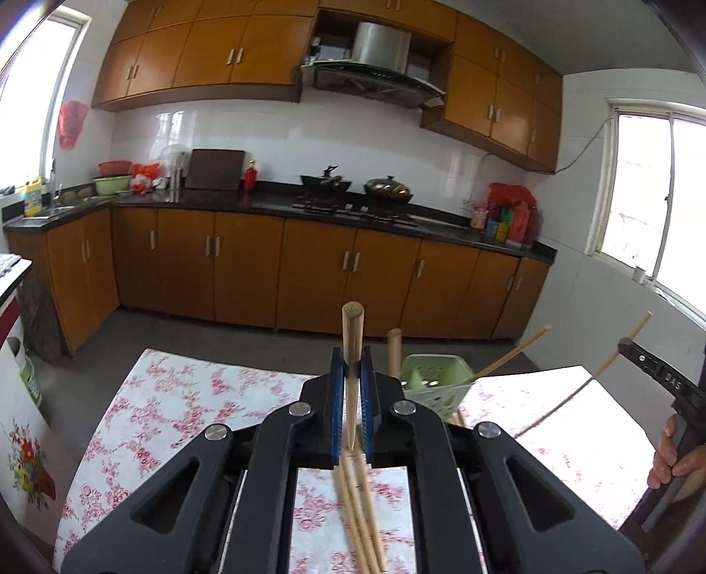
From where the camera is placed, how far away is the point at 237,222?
4.138 ft

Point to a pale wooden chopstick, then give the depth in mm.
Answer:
[353,335], 108 mm

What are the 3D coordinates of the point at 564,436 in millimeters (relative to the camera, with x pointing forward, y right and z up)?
(369, 440, -310)

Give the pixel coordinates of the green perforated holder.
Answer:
(435, 384)

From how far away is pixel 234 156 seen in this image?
5.104ft

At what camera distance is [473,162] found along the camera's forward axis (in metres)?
1.840

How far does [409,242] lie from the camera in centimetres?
144.3

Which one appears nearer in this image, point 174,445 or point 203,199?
point 174,445

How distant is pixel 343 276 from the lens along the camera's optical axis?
1.469 metres

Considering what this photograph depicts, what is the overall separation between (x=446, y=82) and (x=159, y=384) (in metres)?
1.943

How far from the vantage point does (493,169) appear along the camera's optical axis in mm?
1878

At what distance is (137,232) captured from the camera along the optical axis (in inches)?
46.03

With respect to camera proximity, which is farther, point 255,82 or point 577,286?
point 577,286

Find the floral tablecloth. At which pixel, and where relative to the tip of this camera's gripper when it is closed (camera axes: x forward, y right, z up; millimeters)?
(185, 397), offset (214, -261, -138)

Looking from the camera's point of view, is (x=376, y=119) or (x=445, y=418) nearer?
(x=445, y=418)

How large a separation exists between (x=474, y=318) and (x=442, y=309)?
285 millimetres

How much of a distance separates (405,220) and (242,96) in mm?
1372

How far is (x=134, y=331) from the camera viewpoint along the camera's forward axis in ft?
3.993

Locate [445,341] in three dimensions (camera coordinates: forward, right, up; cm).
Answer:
(185.5, 67.2, -38.8)

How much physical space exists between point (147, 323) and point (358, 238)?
1388 millimetres
